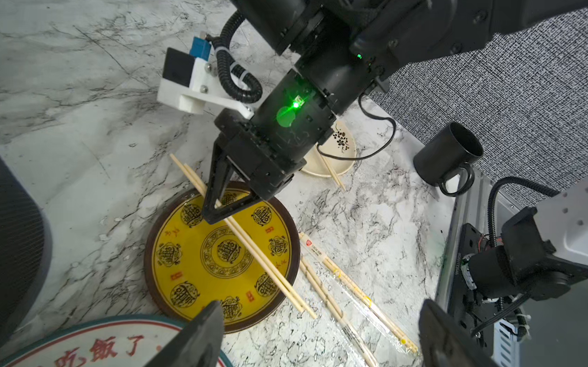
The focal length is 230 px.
Comparing the spot at pixel x=510, y=70 and the spot at pixel x=219, y=51, the smaller distance from the camera belongs to the spot at pixel x=219, y=51.
Comparing the spot at pixel x=441, y=287 and the spot at pixel x=580, y=109, the smaller distance from the camera belongs to the spot at pixel x=441, y=287.
Comparing the spot at pixel x=49, y=124 and the spot at pixel x=444, y=47, the smaller distance from the camera belongs to the spot at pixel x=444, y=47.
The camera is separated from the spot at pixel x=437, y=297 by 32.1 cm.
